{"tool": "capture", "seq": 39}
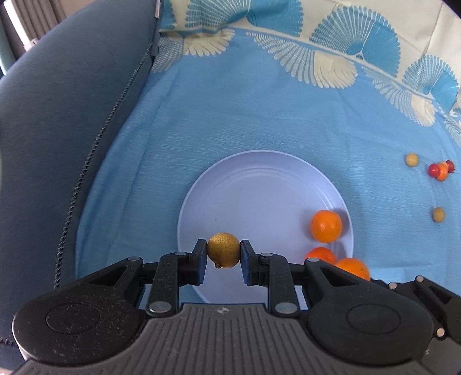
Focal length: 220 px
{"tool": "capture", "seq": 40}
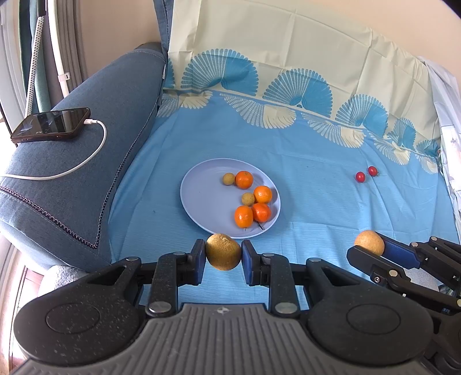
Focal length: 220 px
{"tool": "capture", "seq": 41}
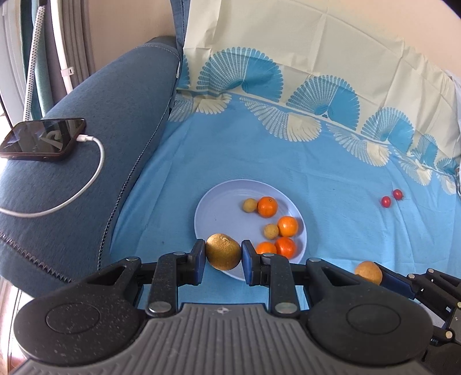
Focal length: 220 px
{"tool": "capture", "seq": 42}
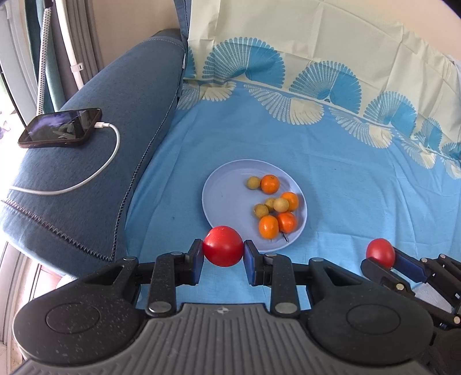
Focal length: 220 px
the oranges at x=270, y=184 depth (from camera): 39.4 centimetres.
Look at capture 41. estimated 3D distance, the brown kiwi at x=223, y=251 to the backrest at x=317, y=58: 62.8 centimetres.
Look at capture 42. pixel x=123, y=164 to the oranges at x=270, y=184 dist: 26.1 centimetres.
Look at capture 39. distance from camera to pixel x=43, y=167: 14.8 centimetres.
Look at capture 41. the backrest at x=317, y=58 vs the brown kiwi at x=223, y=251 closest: The brown kiwi.
